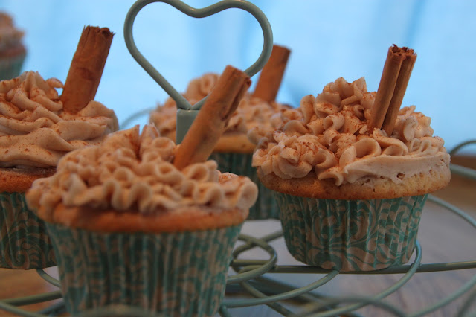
**Question:** Measure the straight-line distance from the piped frosting swirl seen at 348,141 to the cupcake seen at 351,179. Report lengths in cm.
**Answer:** 1.6 centimeters

**Question:** How far is the cinnamon stick seen at 213,117 located from the paper cupcake wrapper seen at 351,231?
A: 8.1 centimeters
B: 15.8 centimeters
**Answer:** A: 8.1 centimeters

**Question:** Planning a pinch grasp on the cinnamon stick seen at 213,117: how wide is it, in cm?
**Answer:** 1.0 centimeters

**Question:** Give me the depth of the cinnamon stick seen at 213,117.
A: 13.9 centimeters
B: 25.1 centimeters
C: 45.5 centimeters
D: 7.7 centimeters
**Answer:** B: 25.1 centimeters

**Question:** Say the depth of the swirl of cream frosting with cinnamon seen at 138,178.
A: 23.8 centimeters
B: 60.7 centimeters
C: 14.9 centimeters
D: 38.0 centimeters
**Answer:** A: 23.8 centimeters

**Question:** Please, the length of the swirl of cream frosting with cinnamon seen at 138,178?
A: 20.3 centimeters
B: 11.7 centimeters
C: 6.8 centimeters
**Answer:** C: 6.8 centimeters

**Question:** Can I get the width of the cupcake seen at 351,179?
A: 3.6 centimeters
B: 7.2 centimeters
**Answer:** B: 7.2 centimeters

**Question:** real length of the piped frosting swirl seen at 348,141?
A: 6.8 centimeters
B: 29.1 centimeters
C: 3.3 centimeters
D: 14.1 centimeters
**Answer:** A: 6.8 centimeters

